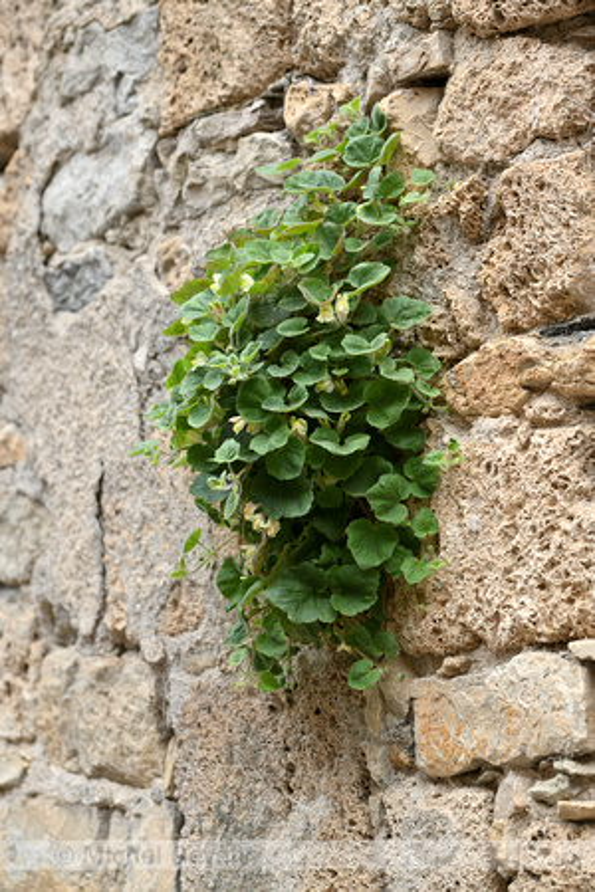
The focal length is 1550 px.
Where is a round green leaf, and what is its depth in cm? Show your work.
Pixel: (314, 183)
Endpoints: (286, 183), (344, 181)
Apparent span = sqrt((344 - 286)**2 + (183 - 181)**2) = 58 px
True span ~ 5.2 cm
Depth = focal length * true span / apparent span = 1550 * 5.2 / 58 = 139.0 cm
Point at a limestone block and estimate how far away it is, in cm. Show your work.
Pixel: (102, 716)
Endpoints: (50, 655), (153, 780)
Apparent span = sqrt((153 - 50)**2 + (780 - 655)**2) = 162 px
True span ~ 17.8 cm
Depth = focal length * true span / apparent span = 1550 * 17.8 / 162 = 170.3 cm
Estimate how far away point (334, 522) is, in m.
1.355
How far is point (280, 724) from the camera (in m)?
1.460
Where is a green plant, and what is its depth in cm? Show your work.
Pixel: (310, 411)
Endpoints: (286, 684), (346, 106)
Apparent span = sqrt((346 - 286)**2 + (684 - 106)**2) = 581 px
True span ~ 51.1 cm
Depth = focal length * true span / apparent span = 1550 * 51.1 / 581 = 136.3 cm
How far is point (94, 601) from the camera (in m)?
1.738
